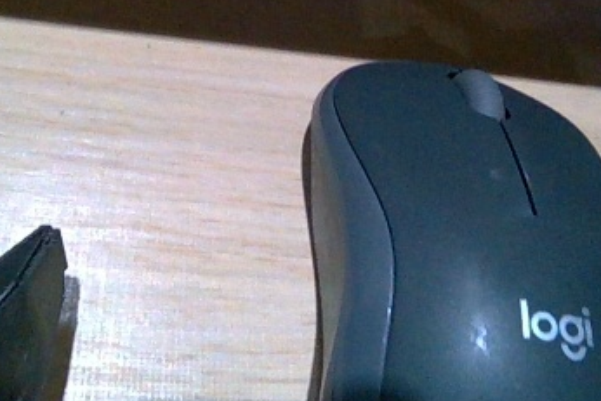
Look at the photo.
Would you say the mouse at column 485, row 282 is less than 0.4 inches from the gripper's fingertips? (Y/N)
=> N
